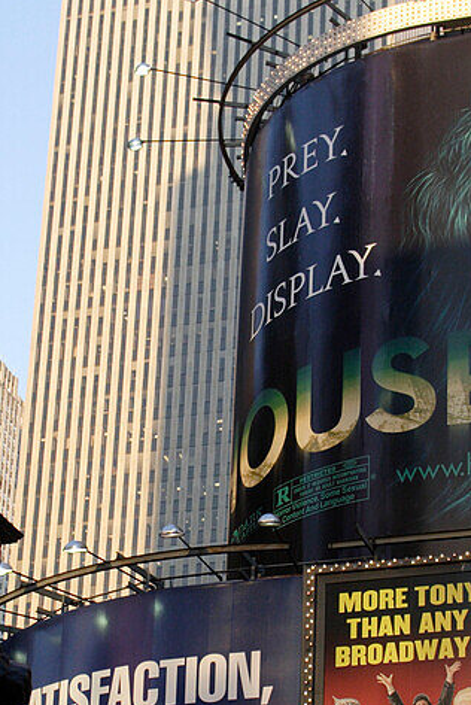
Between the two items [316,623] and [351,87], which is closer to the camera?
[316,623]

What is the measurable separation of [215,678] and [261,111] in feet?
41.6

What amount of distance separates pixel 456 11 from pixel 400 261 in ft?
19.4

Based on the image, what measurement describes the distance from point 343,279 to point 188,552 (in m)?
5.89

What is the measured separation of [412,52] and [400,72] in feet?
1.50

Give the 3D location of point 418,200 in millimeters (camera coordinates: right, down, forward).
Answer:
(3080, -2552, 31289)

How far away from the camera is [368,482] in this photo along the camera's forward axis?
96.8 feet

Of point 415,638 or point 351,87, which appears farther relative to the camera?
point 351,87

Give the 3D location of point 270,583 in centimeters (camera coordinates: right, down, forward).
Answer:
(55, 357, 2810)

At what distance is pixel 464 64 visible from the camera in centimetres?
3245

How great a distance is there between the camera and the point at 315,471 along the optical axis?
3045 centimetres

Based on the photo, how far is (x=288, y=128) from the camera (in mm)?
34651

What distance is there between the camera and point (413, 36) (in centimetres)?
5787

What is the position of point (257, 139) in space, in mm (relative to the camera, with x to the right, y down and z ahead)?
(414, -4138, 36105)

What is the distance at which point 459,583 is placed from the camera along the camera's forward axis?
85.7ft

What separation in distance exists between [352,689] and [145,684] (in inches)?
154

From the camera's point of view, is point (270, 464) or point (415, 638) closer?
point (415, 638)

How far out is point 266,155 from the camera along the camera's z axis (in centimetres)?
3516

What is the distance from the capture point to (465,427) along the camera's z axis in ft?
95.3

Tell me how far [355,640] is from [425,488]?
3.42 m

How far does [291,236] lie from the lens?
3331cm
